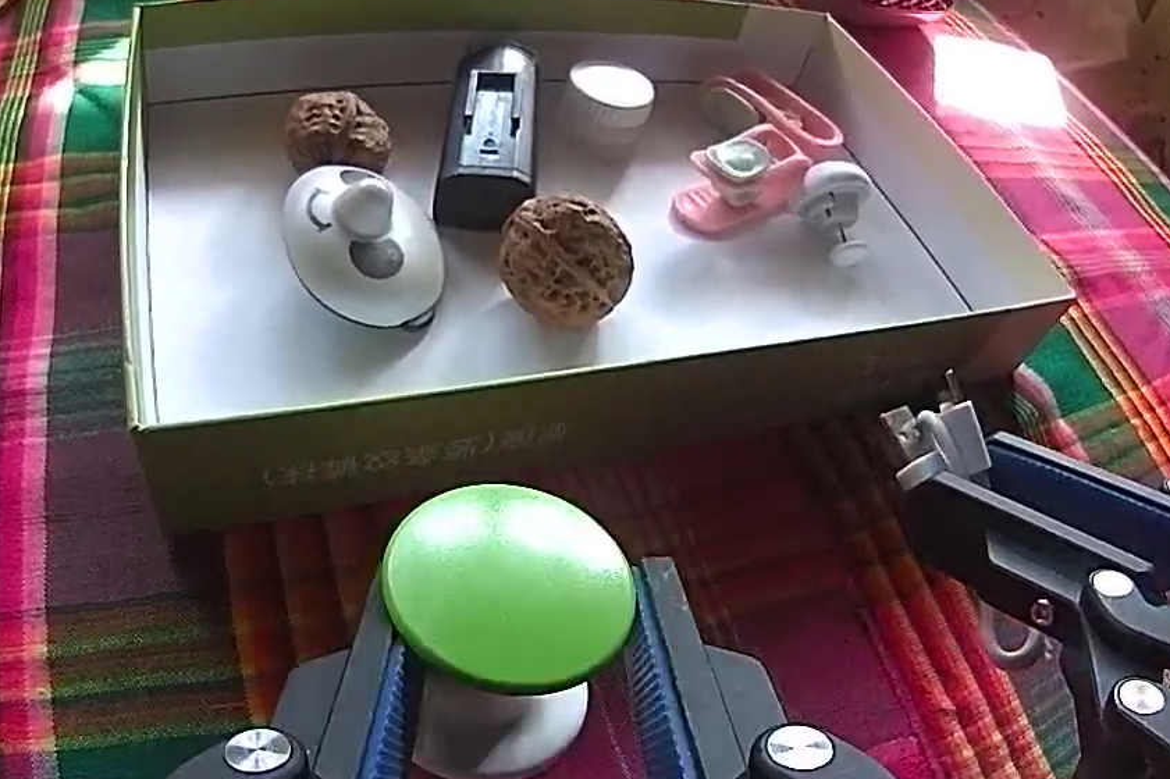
estimated width of the black charger located at (487, 139) - 23 mm
the open cardboard box located at (383, 459) vs the black charger located at (487, 139) farther - the black charger
the open cardboard box located at (383, 459) ↔ the black charger located at (487, 139) distance - 100 mm
